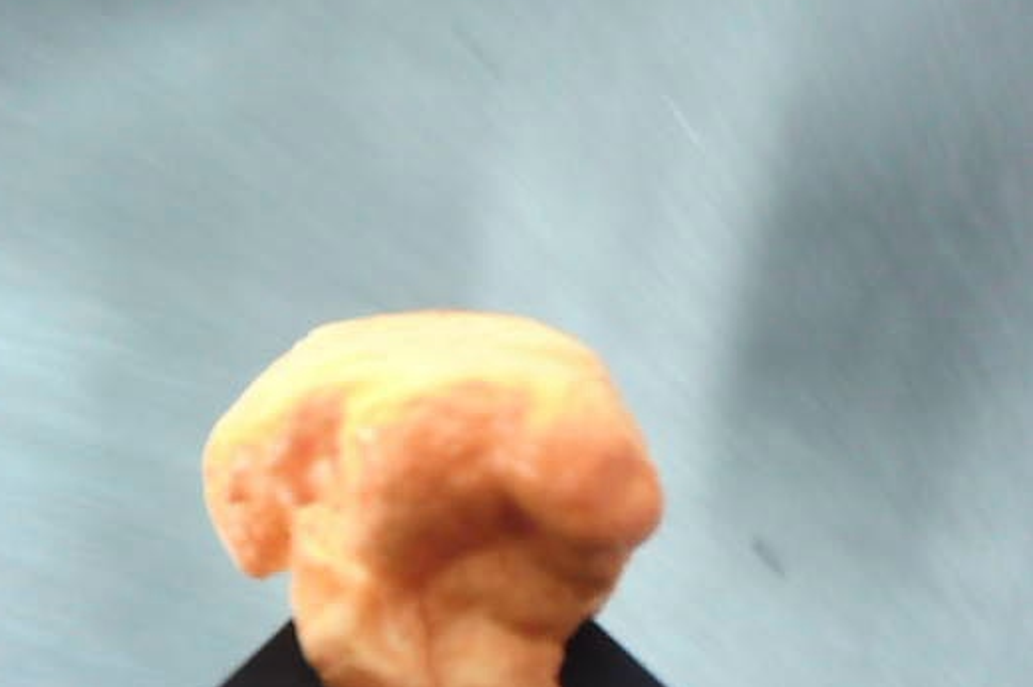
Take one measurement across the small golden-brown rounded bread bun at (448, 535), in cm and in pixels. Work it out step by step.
Physical size ≈ 3.8 cm
Edge pixels: (299, 640), (627, 411)
Apparent size = √((627 - 299)² + (640 - 411)²) = 400 px
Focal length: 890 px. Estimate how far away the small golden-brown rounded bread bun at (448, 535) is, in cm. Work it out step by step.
Depth = focal length × physical size / apparent size = 890 × 3.8 / 400 = 8.5 cm
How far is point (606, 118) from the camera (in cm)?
25.9
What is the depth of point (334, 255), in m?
0.29
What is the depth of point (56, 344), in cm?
33.8
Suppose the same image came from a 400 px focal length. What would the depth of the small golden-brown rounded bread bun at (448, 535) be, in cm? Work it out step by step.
Depth = focal length × physical size / apparent size = 400 × 3.8 / 400 = 3.8 cm
